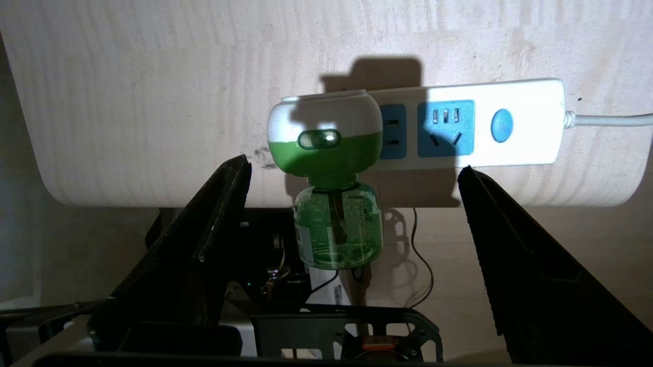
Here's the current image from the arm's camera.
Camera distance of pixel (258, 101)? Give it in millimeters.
About 266 mm.
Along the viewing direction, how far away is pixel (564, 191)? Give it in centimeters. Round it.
That's 26 cm.
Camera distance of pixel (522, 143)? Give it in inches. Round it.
Around 8 in.
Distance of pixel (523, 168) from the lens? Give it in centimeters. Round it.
Somewhere near 25 cm.
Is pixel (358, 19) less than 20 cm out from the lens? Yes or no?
No
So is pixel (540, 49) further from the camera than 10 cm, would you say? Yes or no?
Yes
